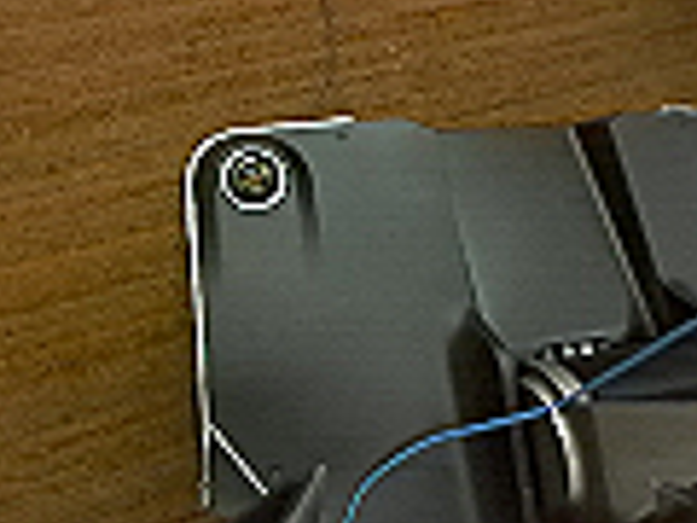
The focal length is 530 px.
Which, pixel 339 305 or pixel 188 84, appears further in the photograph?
pixel 188 84

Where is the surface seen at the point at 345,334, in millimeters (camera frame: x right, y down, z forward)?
(-2, 59, 429)

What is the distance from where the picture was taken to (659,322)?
1.598ft

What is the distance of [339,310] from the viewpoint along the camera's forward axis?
1.428 feet

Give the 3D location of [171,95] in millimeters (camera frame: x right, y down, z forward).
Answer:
(-203, -192, 633)

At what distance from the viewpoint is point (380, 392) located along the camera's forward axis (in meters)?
0.415

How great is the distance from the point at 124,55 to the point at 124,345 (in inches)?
15.43

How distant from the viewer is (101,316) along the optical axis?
531mm

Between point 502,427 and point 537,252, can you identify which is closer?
point 502,427

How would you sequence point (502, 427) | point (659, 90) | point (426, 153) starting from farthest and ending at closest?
1. point (659, 90)
2. point (426, 153)
3. point (502, 427)

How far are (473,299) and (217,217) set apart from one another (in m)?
0.226

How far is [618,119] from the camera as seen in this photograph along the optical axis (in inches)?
20.92

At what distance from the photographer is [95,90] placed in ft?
2.180

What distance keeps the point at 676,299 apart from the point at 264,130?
418 millimetres

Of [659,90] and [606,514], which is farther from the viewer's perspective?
[659,90]

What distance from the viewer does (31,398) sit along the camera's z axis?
0.575m

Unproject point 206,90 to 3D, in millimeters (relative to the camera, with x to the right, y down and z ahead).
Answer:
(-162, -197, 624)

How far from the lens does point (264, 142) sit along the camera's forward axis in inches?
18.57

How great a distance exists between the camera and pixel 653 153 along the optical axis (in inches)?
20.43

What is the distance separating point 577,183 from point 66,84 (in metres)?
0.616

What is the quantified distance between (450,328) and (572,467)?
0.141 metres

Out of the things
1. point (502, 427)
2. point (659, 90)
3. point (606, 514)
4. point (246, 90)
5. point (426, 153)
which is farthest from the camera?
point (659, 90)

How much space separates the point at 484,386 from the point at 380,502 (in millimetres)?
120
